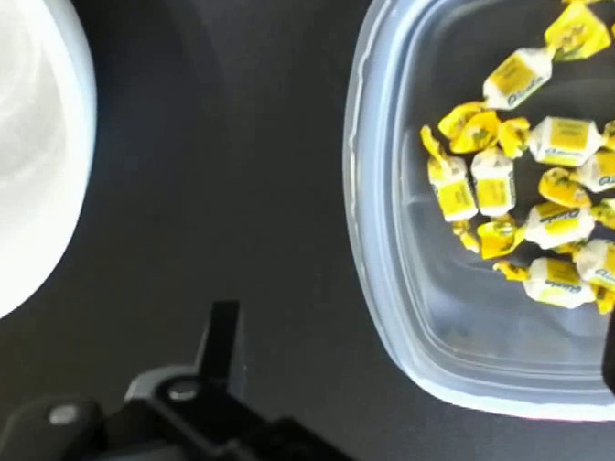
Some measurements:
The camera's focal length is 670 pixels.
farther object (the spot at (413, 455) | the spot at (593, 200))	The spot at (413, 455).
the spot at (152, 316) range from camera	311mm.
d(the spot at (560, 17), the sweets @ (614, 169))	58mm.
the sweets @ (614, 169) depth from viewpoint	250mm.
